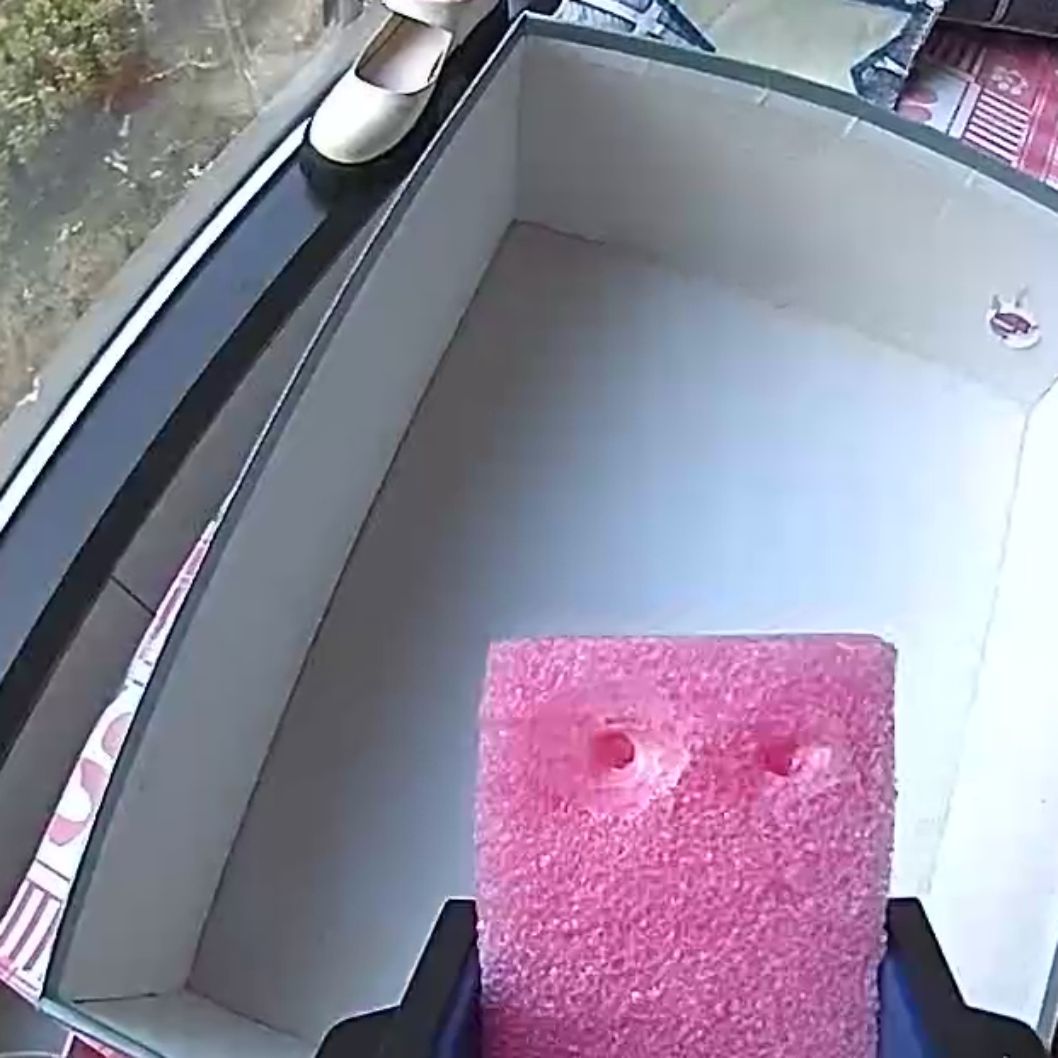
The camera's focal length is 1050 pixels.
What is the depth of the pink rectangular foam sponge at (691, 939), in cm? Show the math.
True span ≈ 4.2 cm
Edge pixels: (481, 939), (881, 939)
Span in pixels = 881 - 481 = 400 px
Distance = focal length · true span / span in pixels = 1050 · 4.2 / 400 = 11.0 cm
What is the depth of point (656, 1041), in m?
0.10
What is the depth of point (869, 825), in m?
0.11
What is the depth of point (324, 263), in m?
0.74
